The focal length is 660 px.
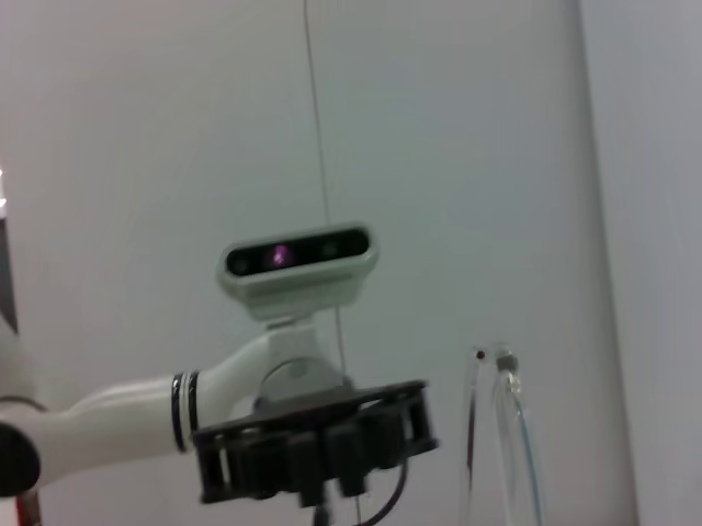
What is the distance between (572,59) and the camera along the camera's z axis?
883 millimetres

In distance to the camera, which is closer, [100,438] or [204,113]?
[100,438]

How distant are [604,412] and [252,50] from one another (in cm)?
65.1

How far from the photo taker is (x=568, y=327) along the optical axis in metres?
0.878

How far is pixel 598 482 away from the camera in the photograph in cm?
88.2

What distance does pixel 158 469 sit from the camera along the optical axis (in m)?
0.816

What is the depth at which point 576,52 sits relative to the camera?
2.901 ft

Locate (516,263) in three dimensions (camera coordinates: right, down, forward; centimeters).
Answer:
(20.6, -0.2, 87.0)

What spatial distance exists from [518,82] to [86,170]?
0.555 meters

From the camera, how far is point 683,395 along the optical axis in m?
0.746

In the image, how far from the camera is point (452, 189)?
862 millimetres

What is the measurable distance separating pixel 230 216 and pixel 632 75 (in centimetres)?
50.2

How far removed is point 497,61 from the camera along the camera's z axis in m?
0.871

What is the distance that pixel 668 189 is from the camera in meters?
0.729

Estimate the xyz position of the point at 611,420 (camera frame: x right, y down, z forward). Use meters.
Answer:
(0.334, 0.206, 0.884)

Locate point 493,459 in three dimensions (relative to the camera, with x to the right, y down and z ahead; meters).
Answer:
(0.173, 0.251, 0.857)

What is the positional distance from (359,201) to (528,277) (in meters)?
0.244

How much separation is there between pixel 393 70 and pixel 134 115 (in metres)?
0.326

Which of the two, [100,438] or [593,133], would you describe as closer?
[100,438]

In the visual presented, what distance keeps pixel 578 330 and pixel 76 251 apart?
641mm

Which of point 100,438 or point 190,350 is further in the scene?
point 190,350
